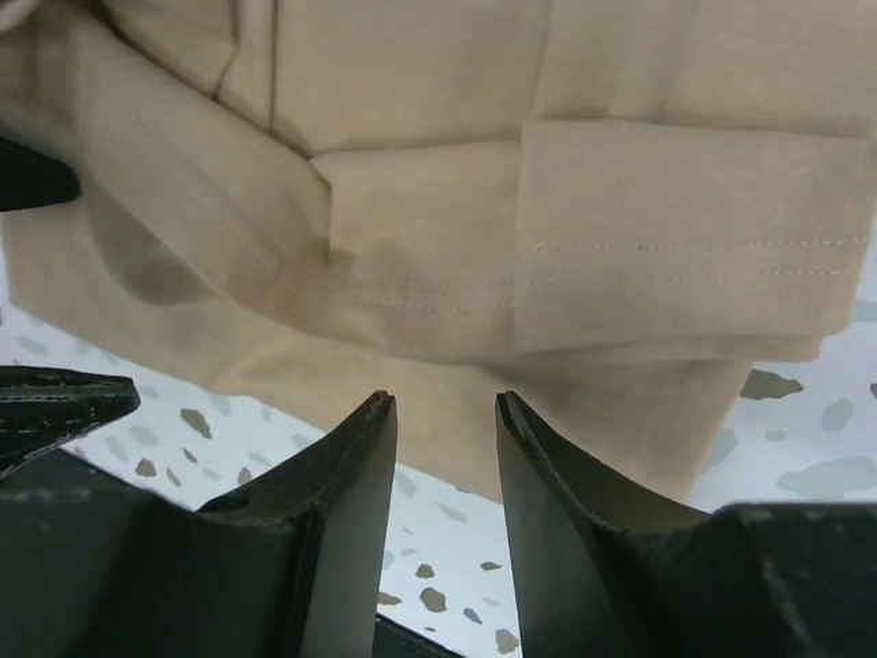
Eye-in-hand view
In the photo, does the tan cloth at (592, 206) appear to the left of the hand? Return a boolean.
False
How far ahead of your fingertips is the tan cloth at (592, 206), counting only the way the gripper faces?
0.028 m
